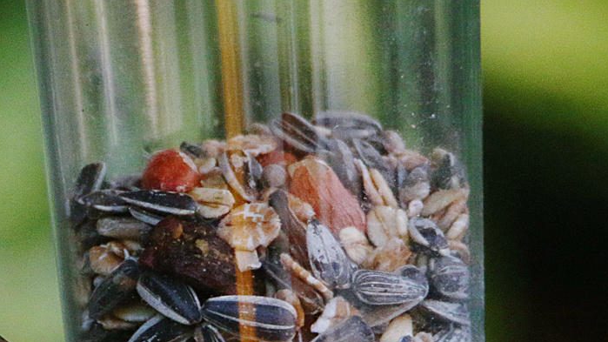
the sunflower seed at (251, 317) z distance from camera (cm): 28
